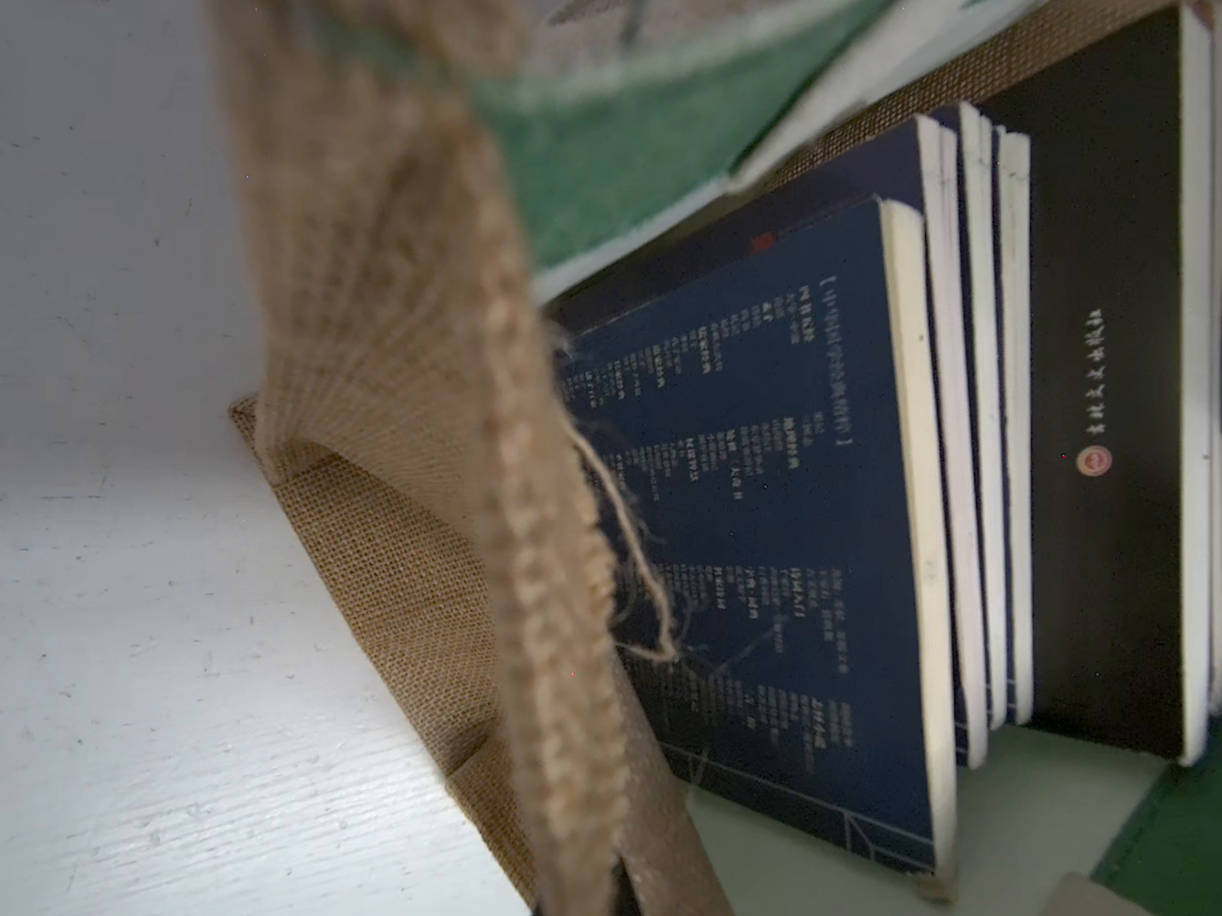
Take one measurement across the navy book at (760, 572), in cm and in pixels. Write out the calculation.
Actual size ≈ 15.2 cm
Edge pixels: (738, 258), (779, 819)
Apparent size = √((779 - 738)² + (819 - 258)²) = 562 px
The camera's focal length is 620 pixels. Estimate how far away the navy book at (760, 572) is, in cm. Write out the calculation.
Distance = focal length × actual size / apparent size = 620 × 15.2 / 562 = 16.8 cm
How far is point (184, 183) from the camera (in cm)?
22.1
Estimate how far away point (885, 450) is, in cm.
14.1
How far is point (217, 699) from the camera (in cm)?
22.8
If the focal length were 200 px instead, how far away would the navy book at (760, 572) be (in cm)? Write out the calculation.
Distance = focal length × actual size / apparent size = 200 × 15.2 / 562 = 5.4 cm
